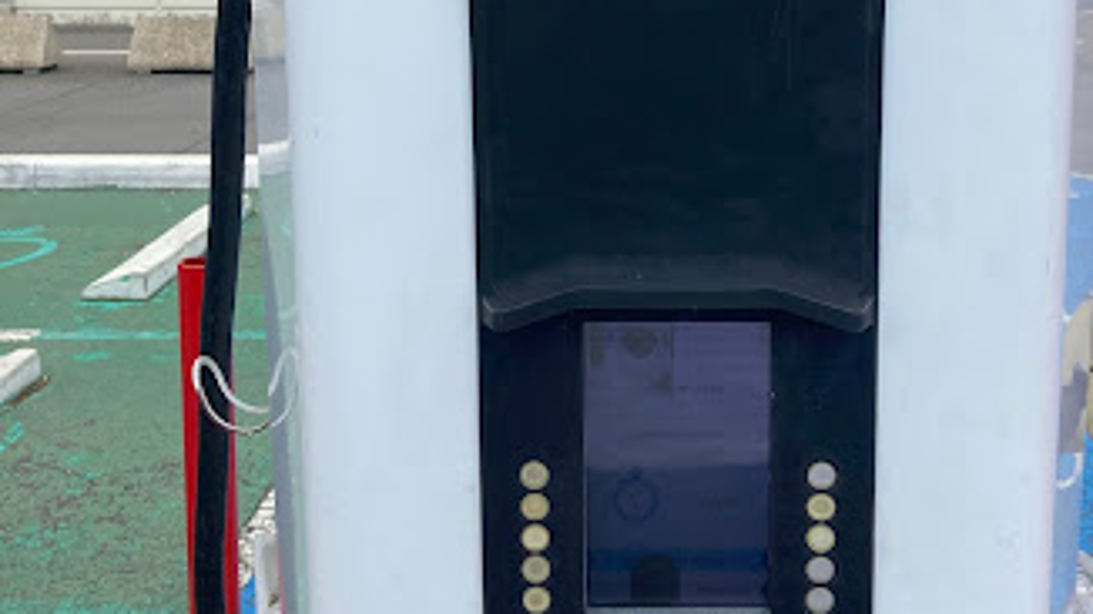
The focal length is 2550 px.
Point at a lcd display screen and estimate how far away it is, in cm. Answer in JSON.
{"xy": [678, 464], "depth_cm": 165.5}
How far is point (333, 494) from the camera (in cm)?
165.3
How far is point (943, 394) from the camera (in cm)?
162.0
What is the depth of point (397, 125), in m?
1.61
